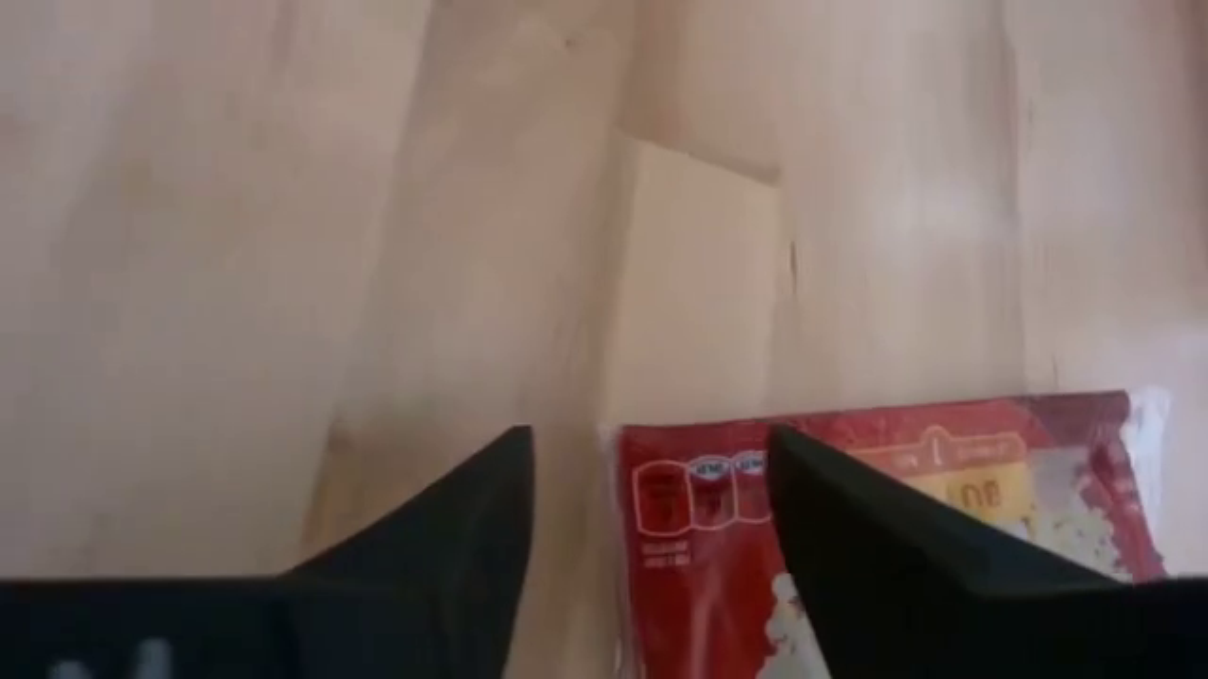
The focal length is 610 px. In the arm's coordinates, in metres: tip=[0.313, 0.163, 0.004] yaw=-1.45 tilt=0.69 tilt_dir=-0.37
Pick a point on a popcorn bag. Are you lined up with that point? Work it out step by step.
Popcorn bag: at (1042, 463)
Where the gripper would land if lowered vertically: (626, 452)
Offset right in the image ≈ 0.118 m
Offset up in the image ≈ 0.000 m
Image right, in the arm's axes = (cos(yaw), sin(yaw)) = (cos(-1.45), sin(-1.45)) = (0.121, -0.993)
Image up, in the arm's axes = (-sin(yaw), cos(yaw)) = (0.993, 0.121)
Move = offset right · image right + offset up · image up = 0.118 · (0.121, -0.993) + 0.000 · (0.993, 0.121) = (0.014, -0.117) m
Goal = tip + move = (0.313, 0.163) + (0.014, -0.117) = (0.327, 0.046) m
Length of the move = √(0.014² + (-0.117)²) = 0.118 m
Lined up (within 0.02 m)? 0.118 ≥ 0.02, so no
